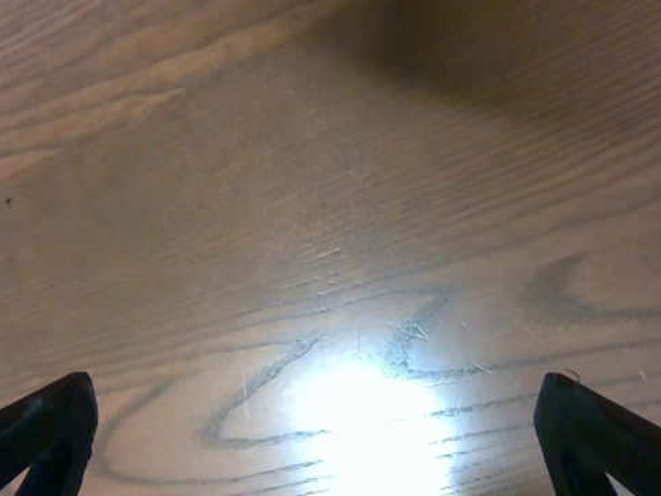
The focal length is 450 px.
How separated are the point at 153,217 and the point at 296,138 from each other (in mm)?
114

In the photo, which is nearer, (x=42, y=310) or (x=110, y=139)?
(x=110, y=139)

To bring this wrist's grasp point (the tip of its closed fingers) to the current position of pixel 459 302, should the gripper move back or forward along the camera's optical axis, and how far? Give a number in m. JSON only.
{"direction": "forward", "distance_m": 0.179}

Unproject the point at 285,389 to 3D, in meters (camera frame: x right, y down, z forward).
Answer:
(-0.030, 0.094, 0.298)

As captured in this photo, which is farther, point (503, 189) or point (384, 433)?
point (384, 433)

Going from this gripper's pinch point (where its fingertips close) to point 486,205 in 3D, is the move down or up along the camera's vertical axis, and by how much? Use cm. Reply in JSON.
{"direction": "up", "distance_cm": 5.9}

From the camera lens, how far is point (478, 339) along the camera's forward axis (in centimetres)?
27.3

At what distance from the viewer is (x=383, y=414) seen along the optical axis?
0.288 metres

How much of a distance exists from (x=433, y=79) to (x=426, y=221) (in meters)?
0.084

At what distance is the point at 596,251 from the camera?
258 mm

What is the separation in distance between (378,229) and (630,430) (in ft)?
0.695

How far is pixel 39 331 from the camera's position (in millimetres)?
328

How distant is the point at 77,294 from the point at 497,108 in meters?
0.310

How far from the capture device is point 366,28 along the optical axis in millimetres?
268

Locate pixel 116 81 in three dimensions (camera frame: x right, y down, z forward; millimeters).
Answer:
(-147, -114, 299)

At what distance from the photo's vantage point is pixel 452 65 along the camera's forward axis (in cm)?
26.2

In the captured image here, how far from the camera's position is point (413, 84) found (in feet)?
0.874

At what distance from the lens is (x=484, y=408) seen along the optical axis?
277mm

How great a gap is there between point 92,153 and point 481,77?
260 millimetres

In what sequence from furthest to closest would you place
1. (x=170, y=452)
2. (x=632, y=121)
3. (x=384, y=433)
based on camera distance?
(x=170, y=452) > (x=384, y=433) > (x=632, y=121)

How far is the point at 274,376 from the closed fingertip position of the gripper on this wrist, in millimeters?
213

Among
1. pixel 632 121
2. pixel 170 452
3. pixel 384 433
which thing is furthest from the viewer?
pixel 170 452

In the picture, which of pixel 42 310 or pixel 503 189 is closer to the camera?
pixel 503 189

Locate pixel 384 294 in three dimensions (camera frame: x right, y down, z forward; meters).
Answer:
(0.034, 0.029, 0.281)

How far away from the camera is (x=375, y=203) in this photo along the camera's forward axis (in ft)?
0.908

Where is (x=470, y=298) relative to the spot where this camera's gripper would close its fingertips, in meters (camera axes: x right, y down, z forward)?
(0.088, -0.004, 0.177)

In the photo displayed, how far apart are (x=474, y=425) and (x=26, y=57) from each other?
39.4 cm
